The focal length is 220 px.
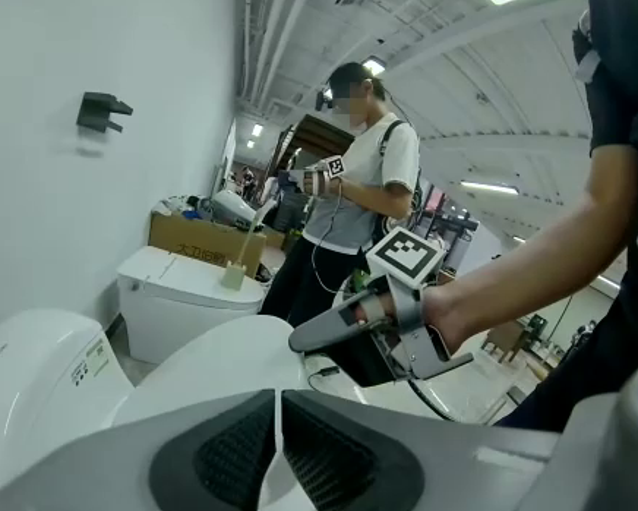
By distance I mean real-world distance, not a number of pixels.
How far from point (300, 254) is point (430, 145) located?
3984 millimetres

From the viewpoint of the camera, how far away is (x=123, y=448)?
1.36 inches

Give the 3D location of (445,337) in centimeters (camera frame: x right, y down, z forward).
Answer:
(13.1, 7.9, 20.6)

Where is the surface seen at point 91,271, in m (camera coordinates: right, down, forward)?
(-0.906, 0.039, 0.607)

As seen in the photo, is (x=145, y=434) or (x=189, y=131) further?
(x=189, y=131)

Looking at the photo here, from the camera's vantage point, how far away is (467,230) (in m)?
4.975

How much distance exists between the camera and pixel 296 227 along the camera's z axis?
14.674ft

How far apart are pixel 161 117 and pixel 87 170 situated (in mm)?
691

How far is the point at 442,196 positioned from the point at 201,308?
18.817ft

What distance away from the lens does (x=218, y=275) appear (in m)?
1.048

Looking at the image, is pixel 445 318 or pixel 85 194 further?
pixel 85 194

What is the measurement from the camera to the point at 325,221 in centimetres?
96.7

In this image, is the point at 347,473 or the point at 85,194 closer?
the point at 347,473

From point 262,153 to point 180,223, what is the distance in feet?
14.373

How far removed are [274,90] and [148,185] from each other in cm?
331.7

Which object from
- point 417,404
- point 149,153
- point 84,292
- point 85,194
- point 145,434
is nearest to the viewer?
point 145,434

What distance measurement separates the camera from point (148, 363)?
2.698 ft

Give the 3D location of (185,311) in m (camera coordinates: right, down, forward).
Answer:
(-0.564, 0.231, 0.806)

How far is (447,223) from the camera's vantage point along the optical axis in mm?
5094

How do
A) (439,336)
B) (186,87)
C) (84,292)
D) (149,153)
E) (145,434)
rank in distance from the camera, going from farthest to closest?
(186,87) > (149,153) > (84,292) > (439,336) > (145,434)

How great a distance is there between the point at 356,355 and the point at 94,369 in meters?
0.491

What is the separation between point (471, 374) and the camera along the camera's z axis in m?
2.350

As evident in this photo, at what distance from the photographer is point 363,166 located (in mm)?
866
